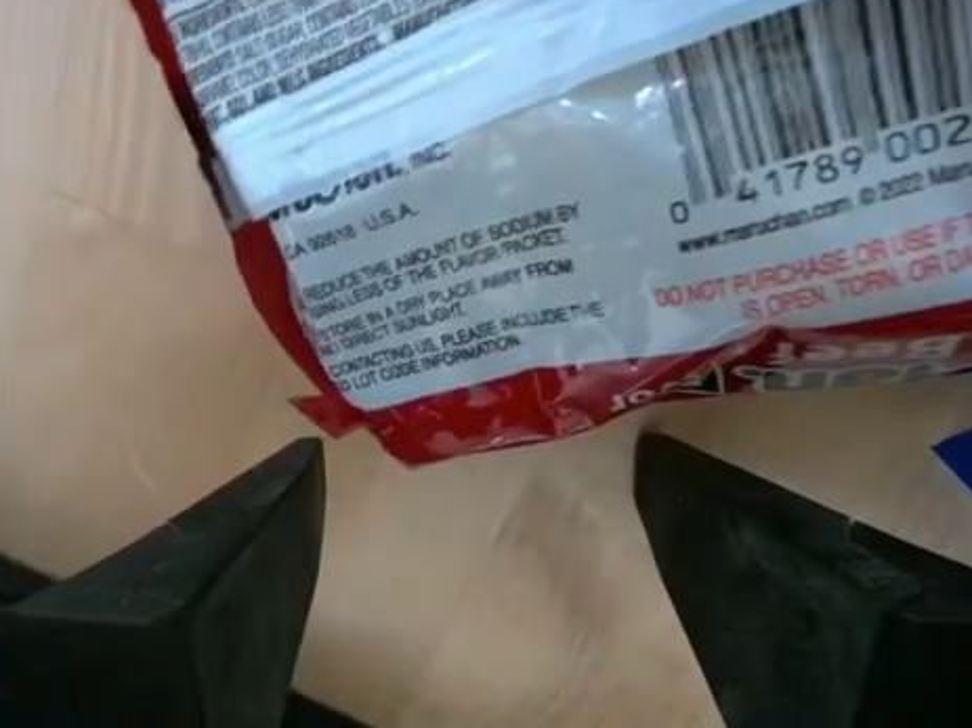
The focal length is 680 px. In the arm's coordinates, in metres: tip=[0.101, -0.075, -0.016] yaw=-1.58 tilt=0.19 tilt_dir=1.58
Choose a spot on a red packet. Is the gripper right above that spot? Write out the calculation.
Red packet: pixel (630, 204)
Going straight down, the gripper lands at: (489, 465)
Error right in the image: about 0.015 m
Error up in the image: about 0.047 m
Image right, in the arm's axes = (cos(yaw), sin(yaw)) = (cos(-1.58), sin(-1.58)) = (-0.009, -1.000)
Image up, in the arm's axes = (-sin(yaw), cos(yaw)) = (1.000, -0.009)
Move = error right * image right + error up * image up = 0.015 * (-0.009, -1.000) + 0.047 * (1.000, -0.009) = (0.047, -0.015) m
Goal = tip + move = (0.101, -0.075) + (0.047, -0.015) = (0.148, -0.090) m
Distance to move = sqrt(0.047^2 + (-0.015)^2) = 0.049 m
Lined up (within 0.02 m)? 0.049 >= 0.02, so no
